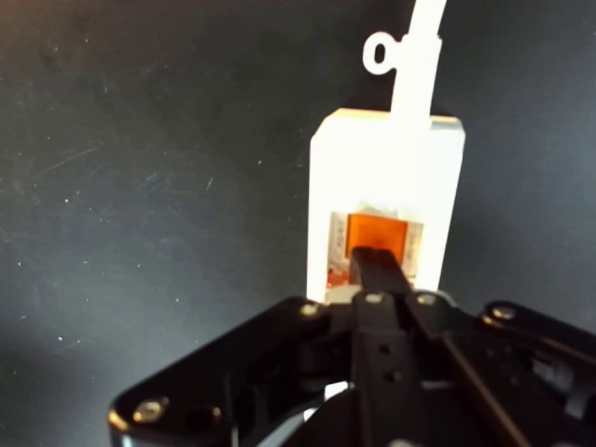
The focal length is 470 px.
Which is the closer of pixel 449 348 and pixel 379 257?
pixel 449 348

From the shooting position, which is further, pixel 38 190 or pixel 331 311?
pixel 38 190

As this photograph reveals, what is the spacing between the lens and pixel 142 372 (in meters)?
0.32

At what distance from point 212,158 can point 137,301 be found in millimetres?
115

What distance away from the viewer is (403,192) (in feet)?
0.56

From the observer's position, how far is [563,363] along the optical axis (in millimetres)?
107

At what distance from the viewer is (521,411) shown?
7.8 cm

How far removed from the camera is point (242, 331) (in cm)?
11.1

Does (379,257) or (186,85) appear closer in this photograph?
(379,257)

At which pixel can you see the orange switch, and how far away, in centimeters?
(378,229), 17.5 centimeters

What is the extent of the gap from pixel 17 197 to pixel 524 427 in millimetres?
287

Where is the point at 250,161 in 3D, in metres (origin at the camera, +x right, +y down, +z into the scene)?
(-0.022, -0.029, 0.219)

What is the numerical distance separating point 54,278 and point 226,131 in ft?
0.55

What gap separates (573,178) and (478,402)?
0.420 feet

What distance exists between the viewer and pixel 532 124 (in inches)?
6.95

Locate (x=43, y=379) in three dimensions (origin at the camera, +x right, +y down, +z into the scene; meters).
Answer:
(-0.194, 0.119, 0.355)

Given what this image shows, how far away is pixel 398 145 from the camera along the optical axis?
16.6cm

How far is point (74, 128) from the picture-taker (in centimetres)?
23.9

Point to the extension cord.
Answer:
(380, 164)
